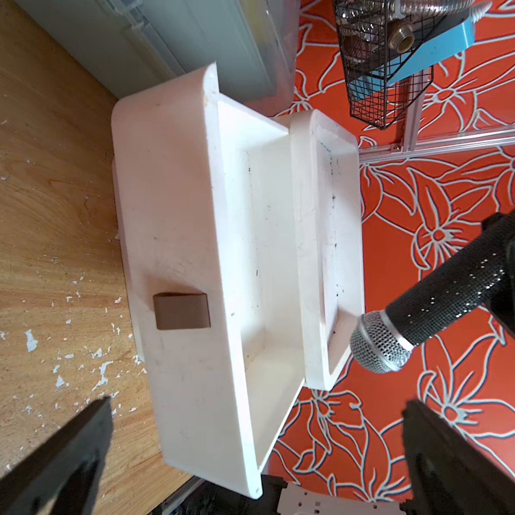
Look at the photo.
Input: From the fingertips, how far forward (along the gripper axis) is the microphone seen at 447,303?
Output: 122 millimeters ahead.
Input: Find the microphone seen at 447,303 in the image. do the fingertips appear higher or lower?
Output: In the image, the fingertips appear lower than the microphone seen at 447,303.
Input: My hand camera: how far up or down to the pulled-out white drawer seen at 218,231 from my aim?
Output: Estimate: 22 millimeters up.
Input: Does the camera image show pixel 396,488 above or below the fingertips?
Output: Pixel 396,488 appears below the fingertips in the camera image.
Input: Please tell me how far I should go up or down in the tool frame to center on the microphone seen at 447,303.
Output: It's 50 millimeters down in the gripper's frame.
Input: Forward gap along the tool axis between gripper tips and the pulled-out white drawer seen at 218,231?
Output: 90 millimeters in the pointing direction.
